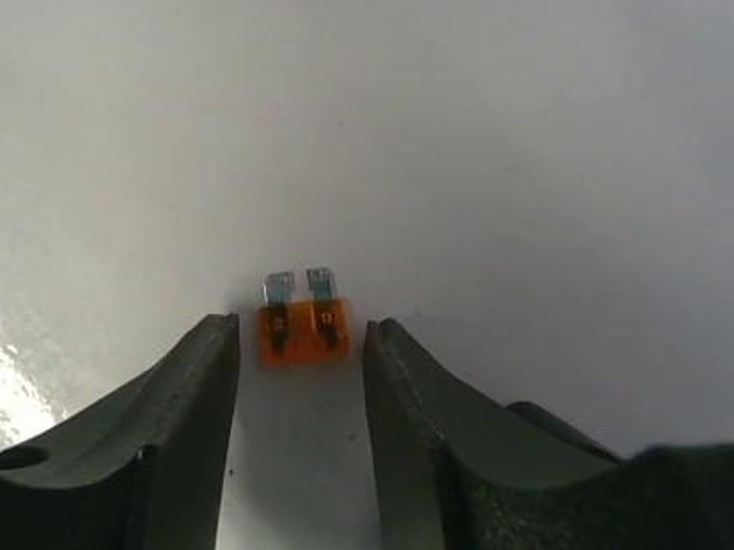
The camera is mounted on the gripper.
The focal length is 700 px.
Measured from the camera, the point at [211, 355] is 11.3 cm away.
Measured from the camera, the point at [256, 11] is 14.7 cm away.
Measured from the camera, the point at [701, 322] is 16.2 cm away.
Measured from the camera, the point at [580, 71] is 15.5 cm away.
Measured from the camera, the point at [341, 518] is 15.7 cm away.
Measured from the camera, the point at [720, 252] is 16.2 cm away.
